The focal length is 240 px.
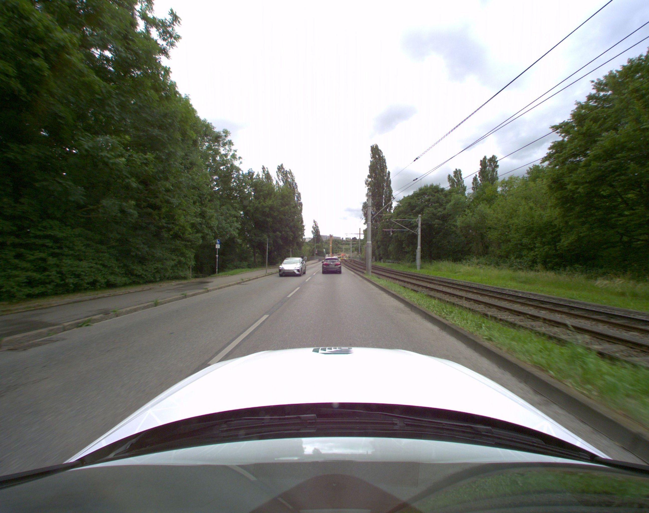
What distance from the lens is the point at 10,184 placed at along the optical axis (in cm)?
669

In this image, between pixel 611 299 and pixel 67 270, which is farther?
pixel 611 299

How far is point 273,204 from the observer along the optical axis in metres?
28.9

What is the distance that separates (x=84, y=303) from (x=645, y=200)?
24.6 metres

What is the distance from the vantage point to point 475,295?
42.6 feet

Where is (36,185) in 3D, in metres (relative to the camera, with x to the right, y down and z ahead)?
(-10.00, -2.34, 8.30)

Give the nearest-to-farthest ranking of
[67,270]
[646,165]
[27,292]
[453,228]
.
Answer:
[27,292]
[67,270]
[646,165]
[453,228]

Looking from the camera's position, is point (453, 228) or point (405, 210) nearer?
point (453, 228)

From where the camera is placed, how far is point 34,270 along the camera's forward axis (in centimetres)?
735

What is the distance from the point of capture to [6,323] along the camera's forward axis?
523 centimetres

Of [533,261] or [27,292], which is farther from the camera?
[533,261]

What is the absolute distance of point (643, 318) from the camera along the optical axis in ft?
26.5

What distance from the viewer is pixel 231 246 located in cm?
3326

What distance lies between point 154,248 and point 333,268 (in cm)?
1291

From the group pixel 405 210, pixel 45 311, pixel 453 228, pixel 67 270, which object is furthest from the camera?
pixel 405 210

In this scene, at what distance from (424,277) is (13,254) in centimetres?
2518

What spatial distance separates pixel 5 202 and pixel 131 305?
4.15 metres

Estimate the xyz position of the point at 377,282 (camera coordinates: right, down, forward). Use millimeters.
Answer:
(2488, 1407, 12446)

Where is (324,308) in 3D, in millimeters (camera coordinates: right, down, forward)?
(-119, 1543, 7077)

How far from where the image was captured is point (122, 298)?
8149mm

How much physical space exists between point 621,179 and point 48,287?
82.9 ft

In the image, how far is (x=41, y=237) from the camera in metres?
7.62

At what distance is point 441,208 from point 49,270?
36103 mm
